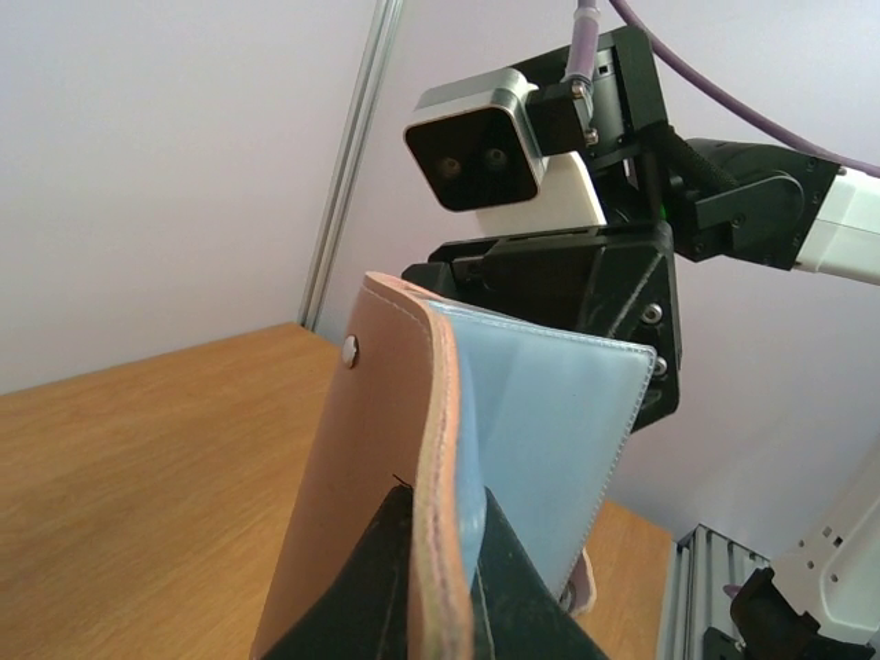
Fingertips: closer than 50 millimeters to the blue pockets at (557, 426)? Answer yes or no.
Yes
